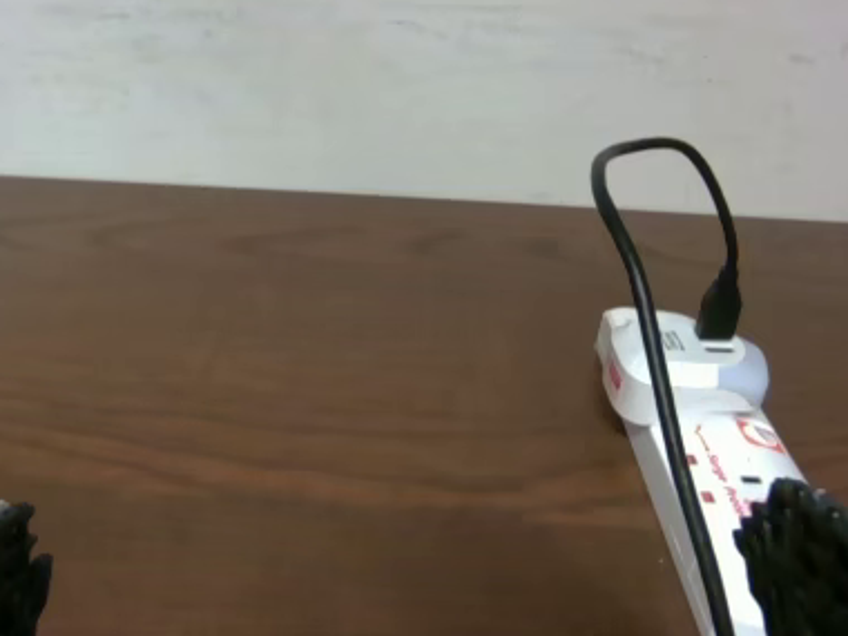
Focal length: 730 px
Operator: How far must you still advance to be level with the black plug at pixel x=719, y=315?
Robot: That'd be 233 mm.
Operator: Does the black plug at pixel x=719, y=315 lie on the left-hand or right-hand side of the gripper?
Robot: The answer is right.
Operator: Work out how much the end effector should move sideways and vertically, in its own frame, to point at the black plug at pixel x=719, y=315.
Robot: Shift 160 mm to the right and 76 mm down.
